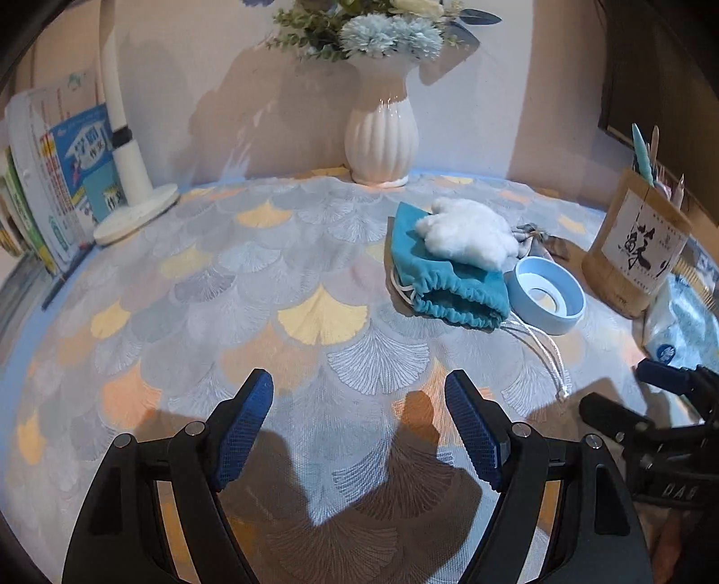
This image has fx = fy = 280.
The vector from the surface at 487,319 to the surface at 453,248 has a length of 5.4 cm.
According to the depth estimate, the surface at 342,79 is 28.9 cm from the camera.
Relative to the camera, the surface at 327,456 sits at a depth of 11.5 cm.
